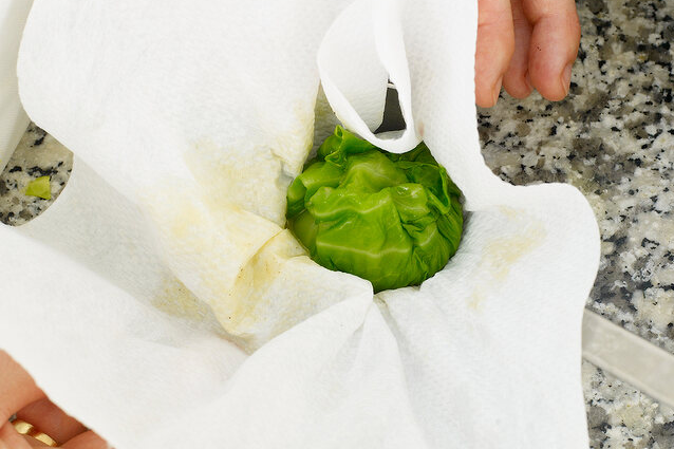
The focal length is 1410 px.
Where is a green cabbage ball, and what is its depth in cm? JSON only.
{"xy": [374, 212], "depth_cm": 46.2}
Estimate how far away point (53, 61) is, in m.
0.46
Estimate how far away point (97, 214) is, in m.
0.49
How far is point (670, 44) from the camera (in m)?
0.57
